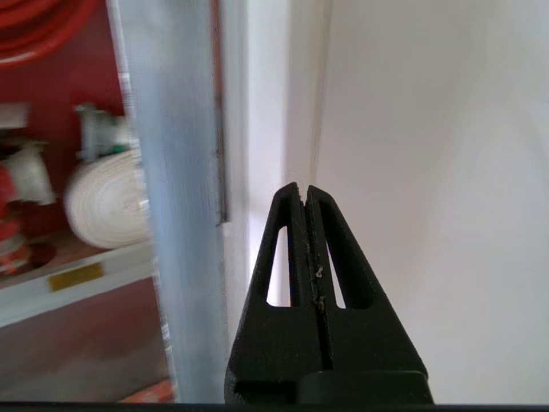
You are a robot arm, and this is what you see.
**Question:** Depth to the point at <484, 80>, please.
**Answer:** 0.361m from the camera.

**Question:** Looking at this photo, is the point at <548, 232> farther from the camera than the point at <453, 197>? Yes or no?
**Answer:** no

**Question:** Which is the more distant of the point at <3, 276> and the point at <118, 340>?
**Answer:** Looks like the point at <118, 340>.

